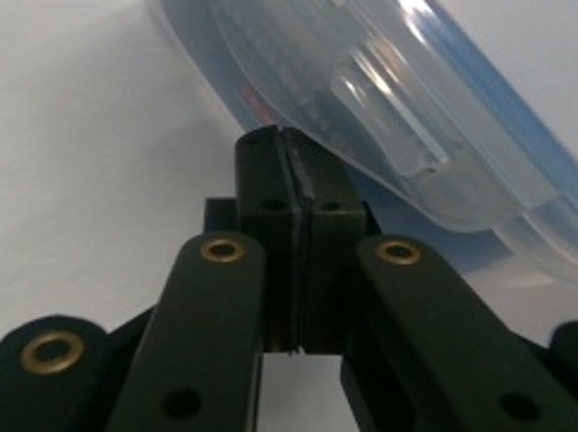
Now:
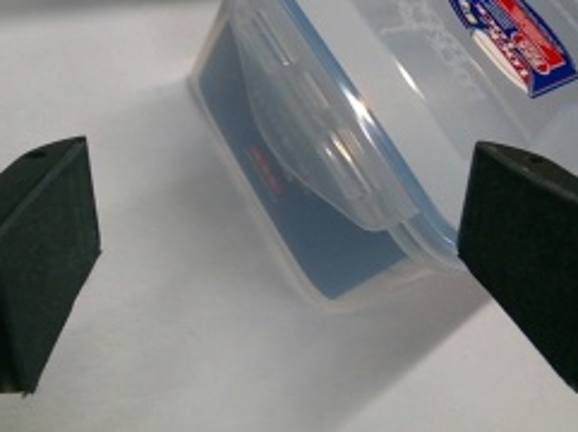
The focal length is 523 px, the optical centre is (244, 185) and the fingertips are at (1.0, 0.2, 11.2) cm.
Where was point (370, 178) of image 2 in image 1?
[441, 131]
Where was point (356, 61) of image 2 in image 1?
out of view
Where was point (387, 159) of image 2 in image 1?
[472, 87]
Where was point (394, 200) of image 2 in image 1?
[498, 171]
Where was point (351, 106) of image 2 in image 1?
out of view
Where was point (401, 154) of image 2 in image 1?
[501, 72]
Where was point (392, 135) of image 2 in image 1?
[474, 35]
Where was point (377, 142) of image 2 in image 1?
[447, 55]
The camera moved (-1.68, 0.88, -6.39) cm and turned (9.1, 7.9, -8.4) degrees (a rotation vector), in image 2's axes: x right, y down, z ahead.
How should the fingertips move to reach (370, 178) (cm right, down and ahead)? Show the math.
Same point in image 1: (441, 131)
Lens distortion: small
Without the rotation = (441, 131) rotated by (-9.1, -7.9, 8.4) degrees = (362, 238)
Parallax in y = 238 - 178 = 60 px
Pixels from centre = 238 - 185 = 53 px
Depth = (focal length * move down - pixels from centre * move ahead) / parallax = (523 * 0.88 - 53 * (-6.39)) / 60 = (460.24 - (-338.67)) / 60 = 798.91 / 60 = 13.3 cm
Right of the camera = (x - centre x) * depth / focal length = (370 - 244) * 13.3 / 523 = 3.2 cm
Down from the camera = (y - centre y) * depth / focal length = (178 - 185) * 13.3 / 523 = -0.2 cm
From the fingertips = (right, down, depth) - fingertips = (3.2, -0.2, 13.3) - (1.0, 0.2, 11.2) = (2.2, -0.4, 2.1) cm
Would closing now pinch that exact spot? no
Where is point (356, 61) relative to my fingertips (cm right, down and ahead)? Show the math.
Same point in image 1: out of view, so can't triangulate
Depth: about 15.0 cm
Right of the camera = (x - centre x) * depth / focal length = (356 - 244) * 15.0 / 523 = 3.2 cm
Down from the camera = (y - centre y) * depth / focal length = (61 - 185) * 15.0 / 523 = -3.6 cm
From the fingertips = (right, down, depth) - fingertips = (3.2, -3.6, 15.0) - (1.0, 0.2, 11.2) = (2.2, -3.8, 3.8) cm
Would closing now pinch that exact spot? no
